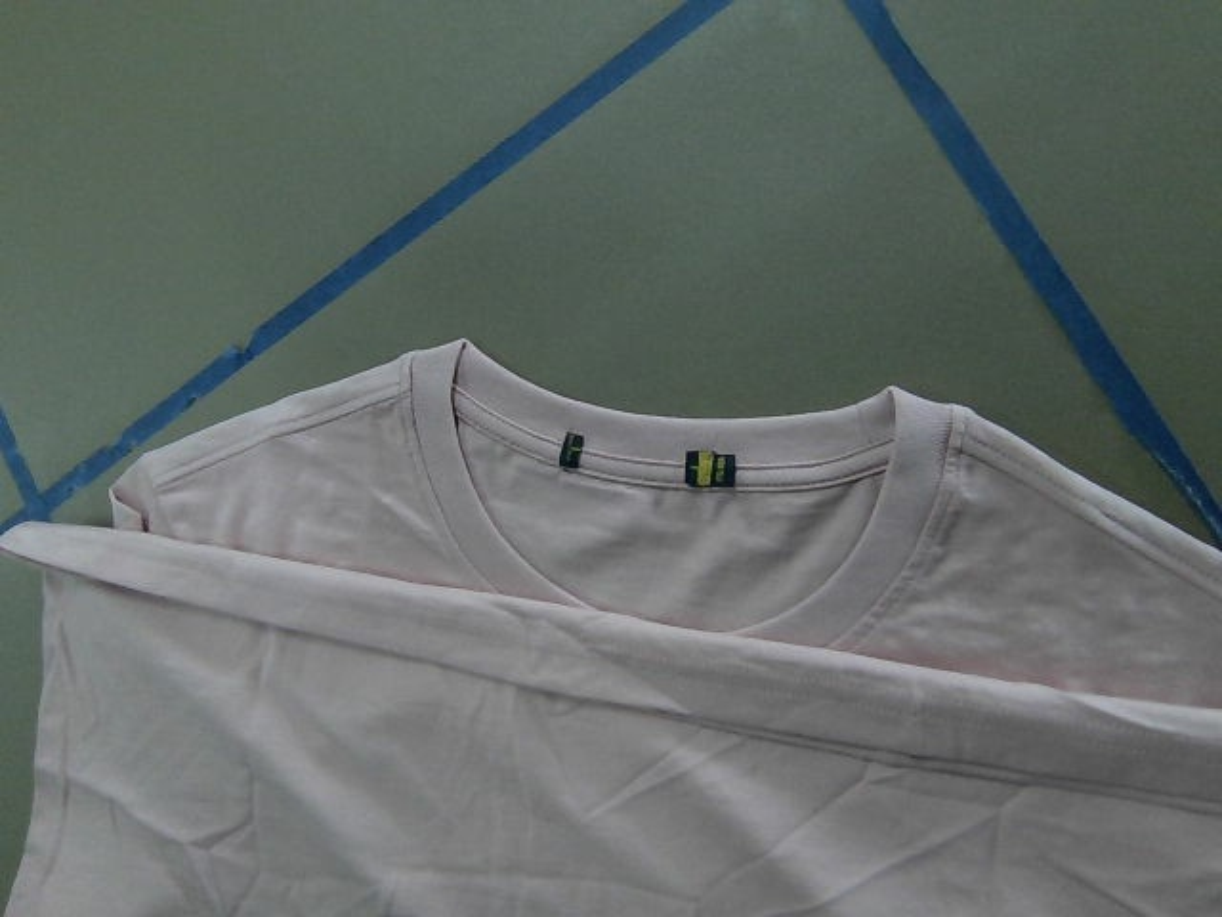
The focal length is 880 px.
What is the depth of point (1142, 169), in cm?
26.4
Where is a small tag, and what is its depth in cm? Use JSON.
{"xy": [711, 469], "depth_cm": 30.1}
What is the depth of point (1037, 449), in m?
0.271
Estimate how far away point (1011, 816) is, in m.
0.273
